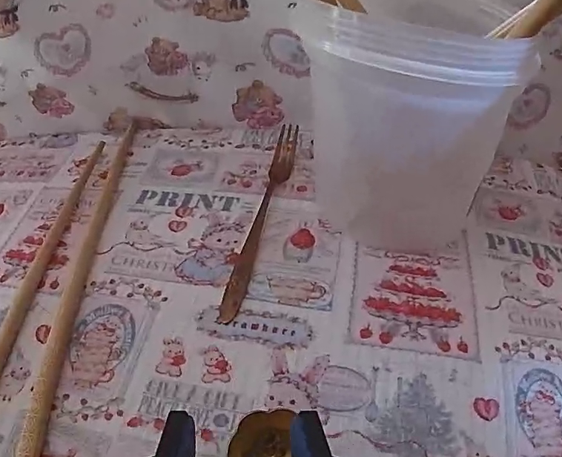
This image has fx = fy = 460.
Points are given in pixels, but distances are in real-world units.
Going straight from the spot at (417, 376) to the spot at (343, 183) covers 8.3 centimetres.
Going straight from the spot at (258, 274) to the spot at (242, 286) covers 1.0 centimetres.
Between the spot at (417, 376) and the spot at (134, 225), the object deeper in the scene is the spot at (134, 225).
The spot at (242, 286) appears at a camera distance of 18.3 centimetres.
The camera is separated from the spot at (465, 239) by 20.5 centimetres.
In this image, the depth of the spot at (343, 183) is roughly 19.0 centimetres.
In this image, the depth of the spot at (258, 274) is roughly 18.9 centimetres.
